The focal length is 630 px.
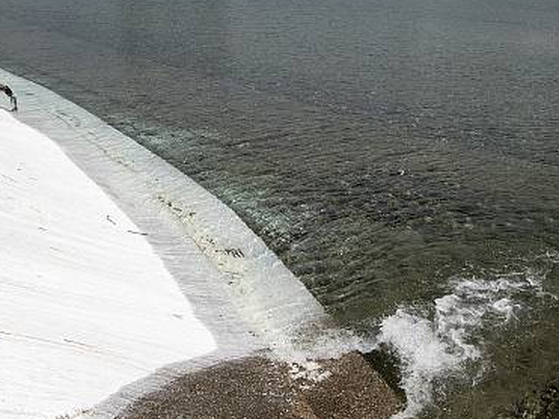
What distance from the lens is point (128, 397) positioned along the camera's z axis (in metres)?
4.35

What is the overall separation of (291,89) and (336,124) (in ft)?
10.1

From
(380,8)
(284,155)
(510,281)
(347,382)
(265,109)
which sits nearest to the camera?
(347,382)

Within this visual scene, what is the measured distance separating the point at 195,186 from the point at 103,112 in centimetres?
466

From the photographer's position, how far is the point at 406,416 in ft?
15.4

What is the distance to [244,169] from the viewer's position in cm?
982

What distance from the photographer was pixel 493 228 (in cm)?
814

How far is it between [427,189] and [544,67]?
12.2 m

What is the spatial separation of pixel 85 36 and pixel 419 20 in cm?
1586

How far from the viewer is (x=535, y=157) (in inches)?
436

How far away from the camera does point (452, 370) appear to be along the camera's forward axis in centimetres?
531

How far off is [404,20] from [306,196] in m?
23.5

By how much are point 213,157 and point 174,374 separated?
19.7 feet

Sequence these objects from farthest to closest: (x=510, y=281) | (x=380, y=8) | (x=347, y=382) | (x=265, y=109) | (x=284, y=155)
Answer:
1. (x=380, y=8)
2. (x=265, y=109)
3. (x=284, y=155)
4. (x=510, y=281)
5. (x=347, y=382)

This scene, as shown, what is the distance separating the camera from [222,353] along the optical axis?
202 inches

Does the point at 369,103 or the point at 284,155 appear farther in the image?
the point at 369,103

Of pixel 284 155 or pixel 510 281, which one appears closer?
pixel 510 281

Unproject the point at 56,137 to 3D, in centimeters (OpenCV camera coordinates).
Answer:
(-368, -117, 1034)

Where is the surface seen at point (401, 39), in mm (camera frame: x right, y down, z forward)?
(4344, -6042, 23700)

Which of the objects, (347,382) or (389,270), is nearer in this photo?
(347,382)

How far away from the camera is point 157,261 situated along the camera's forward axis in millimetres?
6526

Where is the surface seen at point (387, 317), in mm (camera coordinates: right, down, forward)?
(1026, 1033, 6029)

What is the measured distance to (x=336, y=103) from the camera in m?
14.1
